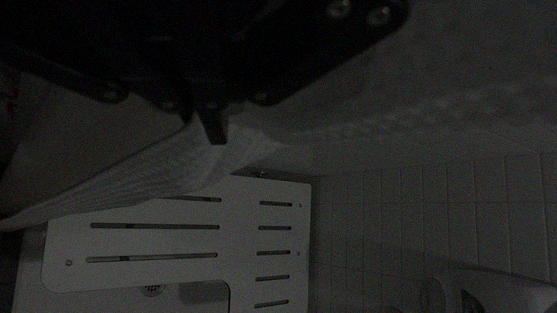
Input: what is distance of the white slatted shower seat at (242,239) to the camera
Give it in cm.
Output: The picture puts the white slatted shower seat at (242,239) at a depth of 119.9 centimeters.
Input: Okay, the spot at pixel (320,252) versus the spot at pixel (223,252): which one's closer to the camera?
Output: Out of the spot at pixel (320,252) and the spot at pixel (223,252), closest to the camera is the spot at pixel (223,252).
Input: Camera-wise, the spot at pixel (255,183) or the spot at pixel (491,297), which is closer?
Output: Looking at the spot at pixel (255,183) and the spot at pixel (491,297), the camera sits closer to the spot at pixel (491,297).
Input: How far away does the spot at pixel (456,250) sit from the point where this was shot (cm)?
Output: The distance from the camera to the spot at pixel (456,250) is 94.9 centimeters.
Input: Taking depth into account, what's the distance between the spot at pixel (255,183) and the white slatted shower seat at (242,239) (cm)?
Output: The Euclidean distance from the spot at pixel (255,183) to the white slatted shower seat at (242,239) measures 20.6 centimeters.
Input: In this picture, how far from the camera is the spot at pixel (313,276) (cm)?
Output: Along the camera's viewing axis, the spot at pixel (313,276) is 136.6 centimeters out.
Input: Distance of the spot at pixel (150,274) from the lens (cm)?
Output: The camera is separated from the spot at pixel (150,274) by 98.9 centimeters.
